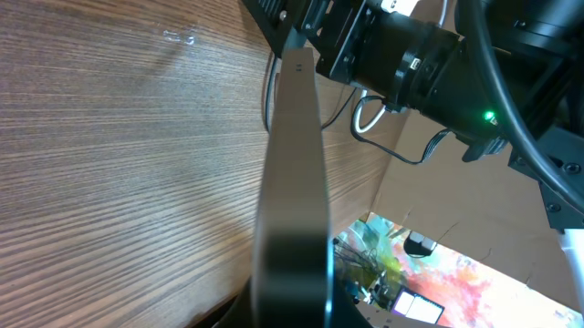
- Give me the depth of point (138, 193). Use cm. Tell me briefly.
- Looking through the camera, point (138, 193) is about 23.5 centimeters away.
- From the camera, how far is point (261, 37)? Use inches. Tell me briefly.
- Point (261, 37) sits 10.8 inches from the camera.
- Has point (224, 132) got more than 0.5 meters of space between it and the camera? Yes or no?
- No.
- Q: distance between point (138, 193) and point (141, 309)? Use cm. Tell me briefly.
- The Euclidean distance from point (138, 193) to point (141, 309) measures 13.7 centimeters.
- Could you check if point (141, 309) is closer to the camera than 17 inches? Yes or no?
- Yes.
